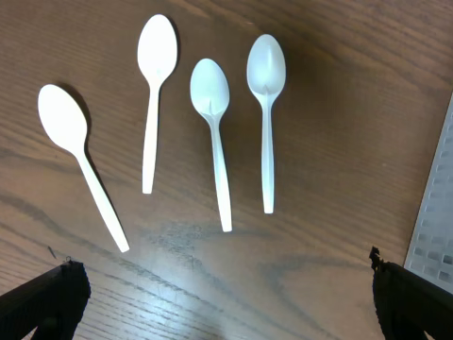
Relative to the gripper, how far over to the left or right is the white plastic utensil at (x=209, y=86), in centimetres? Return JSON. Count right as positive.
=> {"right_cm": -1.7}
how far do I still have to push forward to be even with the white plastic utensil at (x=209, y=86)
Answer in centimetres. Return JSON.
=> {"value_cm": 22.8}
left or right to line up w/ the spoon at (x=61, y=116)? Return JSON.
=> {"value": "left"}
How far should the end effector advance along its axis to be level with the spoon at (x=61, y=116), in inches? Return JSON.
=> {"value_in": 8.1}
